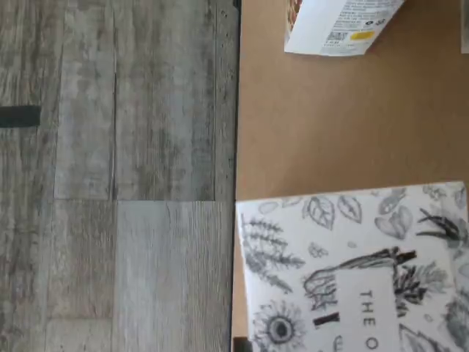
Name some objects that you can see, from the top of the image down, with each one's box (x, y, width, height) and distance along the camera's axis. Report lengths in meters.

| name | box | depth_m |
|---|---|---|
| white food carton | [284, 0, 121, 56] | 0.273 |
| black tape strip | [0, 106, 41, 22] | 0.382 |

